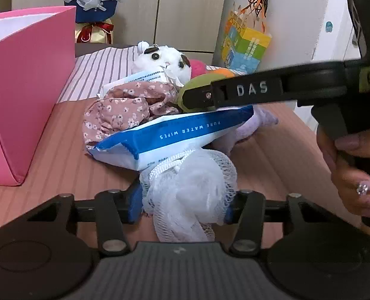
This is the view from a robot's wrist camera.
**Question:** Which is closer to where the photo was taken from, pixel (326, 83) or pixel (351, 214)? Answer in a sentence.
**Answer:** It looks like pixel (326, 83) is nearer.

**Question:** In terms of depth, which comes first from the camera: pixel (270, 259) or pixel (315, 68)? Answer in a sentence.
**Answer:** It's pixel (270, 259).

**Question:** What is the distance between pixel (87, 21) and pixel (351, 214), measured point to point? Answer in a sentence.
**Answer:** They're about 85.1cm apart.

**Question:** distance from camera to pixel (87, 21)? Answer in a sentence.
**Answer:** It's about 62.3cm away.

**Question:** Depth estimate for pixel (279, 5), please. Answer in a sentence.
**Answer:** It's about 62.7cm away.

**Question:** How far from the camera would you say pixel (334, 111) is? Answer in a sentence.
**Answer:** That's 10.6cm.

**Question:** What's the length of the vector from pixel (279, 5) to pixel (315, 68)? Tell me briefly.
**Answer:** Best guess: 77.0cm.

